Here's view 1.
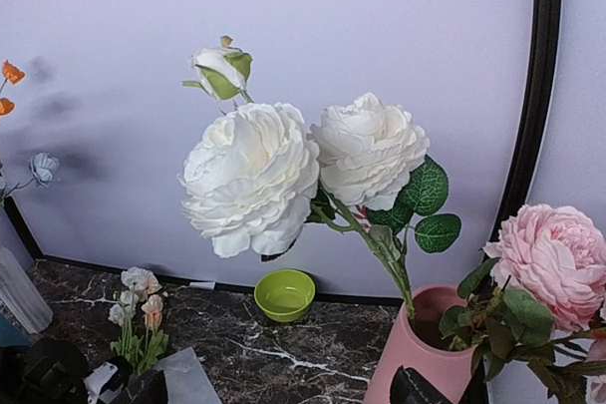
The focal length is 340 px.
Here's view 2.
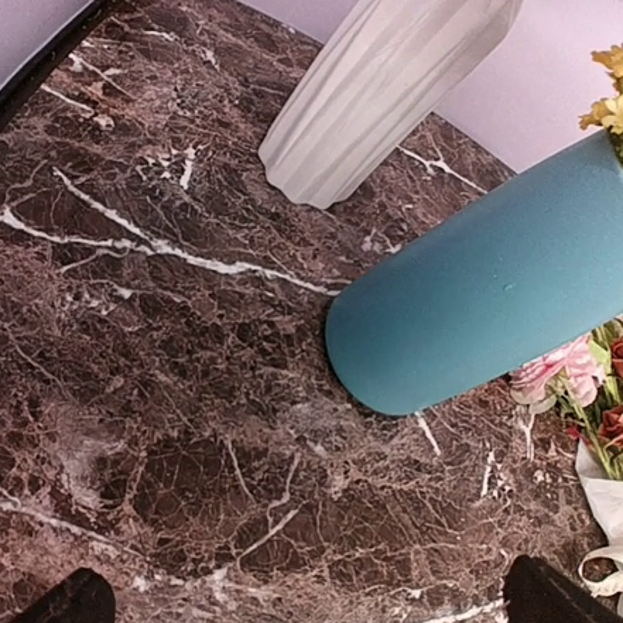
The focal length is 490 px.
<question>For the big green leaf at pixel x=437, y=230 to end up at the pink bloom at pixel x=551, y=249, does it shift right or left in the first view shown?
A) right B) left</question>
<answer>A</answer>
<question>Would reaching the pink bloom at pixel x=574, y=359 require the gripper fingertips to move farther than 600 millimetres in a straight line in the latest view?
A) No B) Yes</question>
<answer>A</answer>
